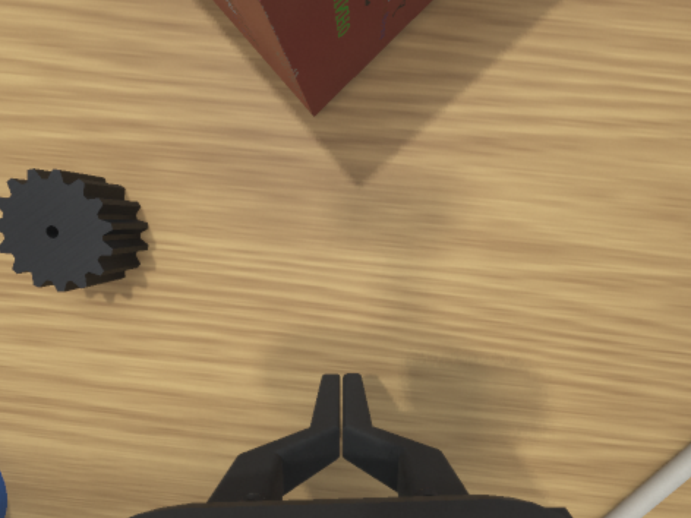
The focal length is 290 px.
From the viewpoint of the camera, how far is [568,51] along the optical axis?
0.397ft

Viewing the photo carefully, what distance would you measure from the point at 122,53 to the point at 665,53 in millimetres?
233

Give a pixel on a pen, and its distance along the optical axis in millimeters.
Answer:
[662, 483], 136 millimeters

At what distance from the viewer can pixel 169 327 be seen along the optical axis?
148mm

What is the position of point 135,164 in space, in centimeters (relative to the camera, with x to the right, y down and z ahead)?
(-9.7, -4.4, 13.9)

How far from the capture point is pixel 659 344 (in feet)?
0.440

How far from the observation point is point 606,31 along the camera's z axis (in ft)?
0.390

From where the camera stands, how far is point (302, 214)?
137 millimetres

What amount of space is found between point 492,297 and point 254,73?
149 mm

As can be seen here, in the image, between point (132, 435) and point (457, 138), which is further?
point (132, 435)

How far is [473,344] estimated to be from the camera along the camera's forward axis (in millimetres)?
140

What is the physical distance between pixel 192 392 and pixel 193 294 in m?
0.053

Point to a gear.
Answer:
(69, 229)

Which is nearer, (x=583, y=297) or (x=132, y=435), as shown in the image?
(x=583, y=297)

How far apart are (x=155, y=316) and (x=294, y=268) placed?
7.5 cm

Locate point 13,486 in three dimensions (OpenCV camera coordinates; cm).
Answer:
(-18.5, 12.8, 16.6)

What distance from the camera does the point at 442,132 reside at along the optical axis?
0.128m

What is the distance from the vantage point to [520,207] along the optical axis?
13.0 centimetres
